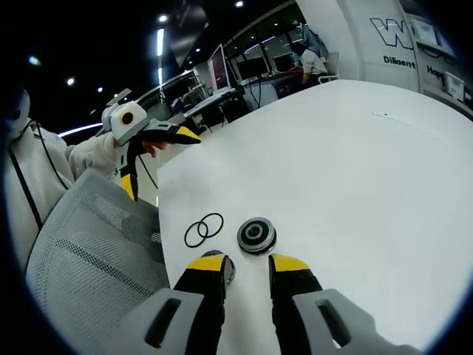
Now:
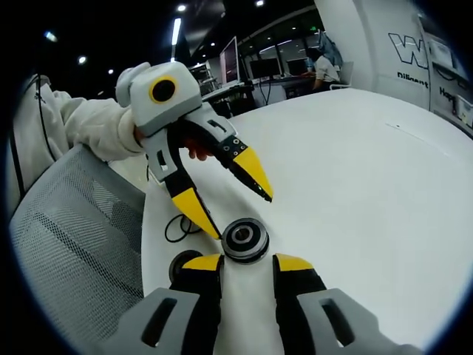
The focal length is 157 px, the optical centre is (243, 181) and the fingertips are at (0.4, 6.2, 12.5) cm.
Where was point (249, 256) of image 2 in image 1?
[261, 249]
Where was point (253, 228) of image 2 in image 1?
[262, 225]
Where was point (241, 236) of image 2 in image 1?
[253, 233]
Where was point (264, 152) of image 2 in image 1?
[261, 155]
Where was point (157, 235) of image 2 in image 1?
[177, 243]
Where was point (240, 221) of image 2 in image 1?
[251, 220]
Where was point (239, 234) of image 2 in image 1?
[251, 232]
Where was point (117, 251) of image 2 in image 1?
[141, 264]
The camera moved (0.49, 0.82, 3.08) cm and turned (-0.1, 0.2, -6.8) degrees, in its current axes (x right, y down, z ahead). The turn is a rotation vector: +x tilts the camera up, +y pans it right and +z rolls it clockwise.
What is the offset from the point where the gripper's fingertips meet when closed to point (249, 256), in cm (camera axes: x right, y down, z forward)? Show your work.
Same point in image 1: (261, 249)
Lens distortion: small
Without the rotation = (261, 249) rotated by (0.1, -0.2, 6.8) degrees = (252, 250)
Parallax in y = 250 - 256 = -6 px, too small to triangulate
Estimated depth ≈ 11.9 cm
Right of the camera ≈ 0.6 cm
Down from the camera ≈ 6.2 cm
Offset = (right, down, depth) - fingertips = (0.6, 6.2, 11.9) - (0.4, 6.2, 12.5) = (0.2, 0.0, -0.6) cm
If I closed now, would that point be between the fingertips? yes
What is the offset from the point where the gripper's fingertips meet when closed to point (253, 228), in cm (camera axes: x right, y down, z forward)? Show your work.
Same point in image 1: (262, 225)
Lens distortion: small
Without the rotation = (262, 225) rotated by (0.1, -0.2, 6.8) degrees = (256, 227)
Parallax in x = 256 - 253 = 3 px, too small to triangulate
Estimated depth ≈ 13.4 cm
Right of the camera = (x - centre x) × depth / focal length = (253 - 243) × 13.4 / 157 = 0.9 cm
Down from the camera = (y - centre y) × depth / focal length = (228 - 181) × 13.4 / 157 = 4.0 cm
Offset = (right, down, depth) - fingertips = (0.9, 4.0, 13.4) - (0.4, 6.2, 12.5) = (0.5, -2.2, 0.9) cm
If I closed now, would that point be between the fingertips? no
